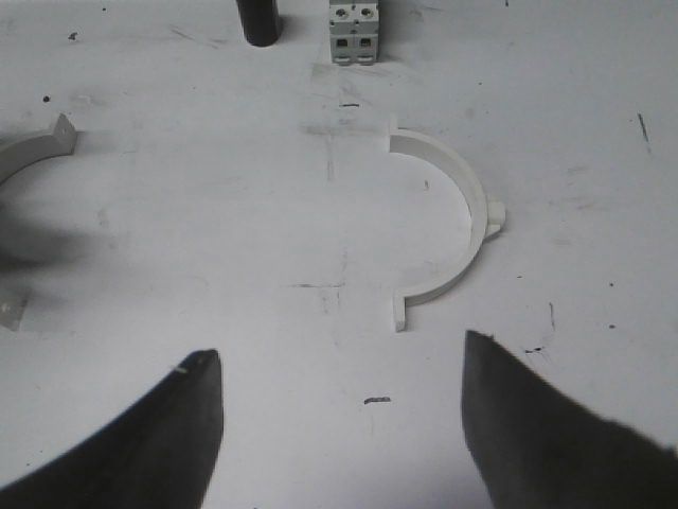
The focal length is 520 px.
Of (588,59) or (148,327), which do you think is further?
(588,59)

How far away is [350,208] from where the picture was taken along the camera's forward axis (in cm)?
35.8

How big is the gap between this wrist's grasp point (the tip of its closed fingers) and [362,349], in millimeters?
204

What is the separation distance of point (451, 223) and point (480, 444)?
255 millimetres

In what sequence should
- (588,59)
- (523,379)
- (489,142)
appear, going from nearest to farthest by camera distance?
(523,379) → (489,142) → (588,59)

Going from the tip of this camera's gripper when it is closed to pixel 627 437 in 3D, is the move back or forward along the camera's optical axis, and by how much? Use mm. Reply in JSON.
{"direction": "back", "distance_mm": 41}

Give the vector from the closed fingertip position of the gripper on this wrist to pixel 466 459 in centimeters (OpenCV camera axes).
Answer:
(6.9, 8.8, 17.5)

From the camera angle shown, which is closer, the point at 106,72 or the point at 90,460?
the point at 90,460

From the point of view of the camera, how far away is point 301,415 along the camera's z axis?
0.303 m

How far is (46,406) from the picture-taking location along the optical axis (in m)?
0.309

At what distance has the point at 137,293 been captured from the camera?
0.337 meters

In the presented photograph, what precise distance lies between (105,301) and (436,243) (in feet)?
0.714

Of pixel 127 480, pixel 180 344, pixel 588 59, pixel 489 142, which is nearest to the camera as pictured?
pixel 127 480

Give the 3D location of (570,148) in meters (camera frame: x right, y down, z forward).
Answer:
(0.166, -0.066, 0.372)

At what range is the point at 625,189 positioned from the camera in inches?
14.07

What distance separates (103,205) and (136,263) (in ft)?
0.174

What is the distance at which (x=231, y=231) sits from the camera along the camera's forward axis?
35.3 centimetres

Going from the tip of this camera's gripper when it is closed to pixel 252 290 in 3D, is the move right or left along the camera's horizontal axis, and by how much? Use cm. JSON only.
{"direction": "left", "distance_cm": 5.6}

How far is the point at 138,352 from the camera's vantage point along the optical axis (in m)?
0.321

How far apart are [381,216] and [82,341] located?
20.6cm

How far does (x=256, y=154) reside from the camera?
0.378 meters

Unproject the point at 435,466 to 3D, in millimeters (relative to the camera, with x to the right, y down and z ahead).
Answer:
(55, 123, 290)

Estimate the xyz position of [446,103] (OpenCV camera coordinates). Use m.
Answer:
(0.083, -0.104, 0.392)

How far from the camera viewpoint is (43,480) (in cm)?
6.8

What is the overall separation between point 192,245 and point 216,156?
0.233 feet

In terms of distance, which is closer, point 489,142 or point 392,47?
point 489,142

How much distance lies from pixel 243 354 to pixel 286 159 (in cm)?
14.2
